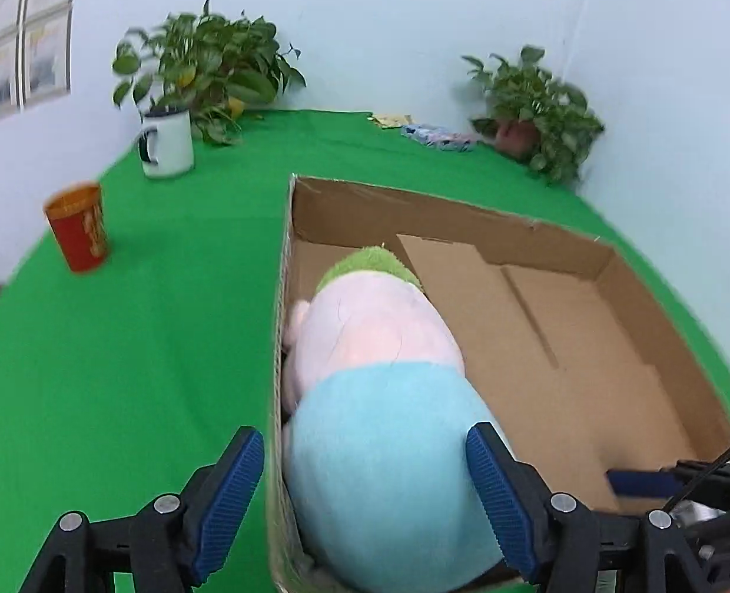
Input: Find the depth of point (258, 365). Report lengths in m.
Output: About 0.293 m
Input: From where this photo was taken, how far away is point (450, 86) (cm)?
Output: About 106.9 cm
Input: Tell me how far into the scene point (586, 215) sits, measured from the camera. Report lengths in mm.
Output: About 825 mm
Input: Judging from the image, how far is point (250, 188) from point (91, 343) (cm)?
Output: About 35.9 cm
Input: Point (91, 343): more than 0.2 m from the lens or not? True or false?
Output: True
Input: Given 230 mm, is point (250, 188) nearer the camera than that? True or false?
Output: False
